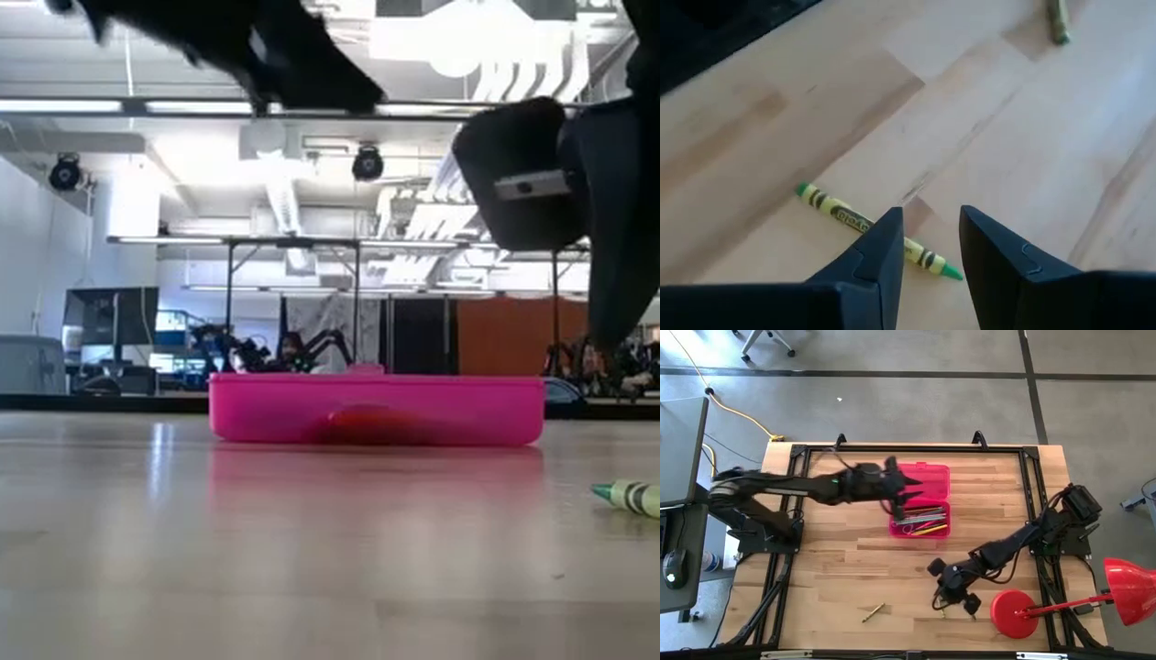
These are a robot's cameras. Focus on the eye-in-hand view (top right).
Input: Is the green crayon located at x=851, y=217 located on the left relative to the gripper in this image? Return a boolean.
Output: True
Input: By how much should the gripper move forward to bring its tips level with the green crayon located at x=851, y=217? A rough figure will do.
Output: 4 cm
